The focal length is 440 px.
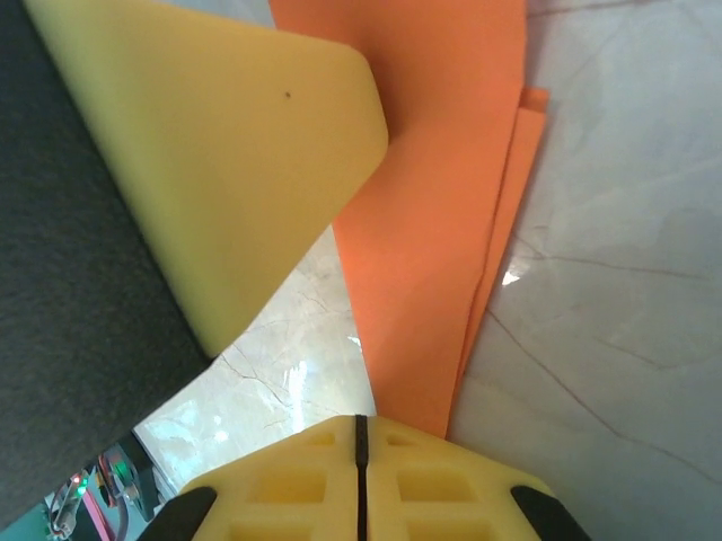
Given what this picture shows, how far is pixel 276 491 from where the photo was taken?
0.233 ft

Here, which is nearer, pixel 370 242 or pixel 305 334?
pixel 370 242

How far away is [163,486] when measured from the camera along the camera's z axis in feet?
0.927

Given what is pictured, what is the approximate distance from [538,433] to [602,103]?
47 millimetres

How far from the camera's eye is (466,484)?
66mm

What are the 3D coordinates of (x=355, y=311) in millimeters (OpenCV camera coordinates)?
(0, 7, 83)

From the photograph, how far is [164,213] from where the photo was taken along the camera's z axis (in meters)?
0.040

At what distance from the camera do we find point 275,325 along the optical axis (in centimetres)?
11.4

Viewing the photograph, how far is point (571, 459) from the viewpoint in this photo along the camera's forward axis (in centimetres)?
6.5

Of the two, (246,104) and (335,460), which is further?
(335,460)

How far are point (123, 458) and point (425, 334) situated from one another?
0.307m

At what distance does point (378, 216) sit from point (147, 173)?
0.041 m

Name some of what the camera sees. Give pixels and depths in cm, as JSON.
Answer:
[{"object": "paper", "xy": [440, 225], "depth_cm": 6.5}]

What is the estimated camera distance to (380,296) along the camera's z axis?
0.256 ft

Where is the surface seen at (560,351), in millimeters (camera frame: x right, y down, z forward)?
(28, 11, 61)

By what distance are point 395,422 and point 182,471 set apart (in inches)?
7.65

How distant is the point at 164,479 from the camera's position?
0.277 metres

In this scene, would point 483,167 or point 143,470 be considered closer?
point 483,167
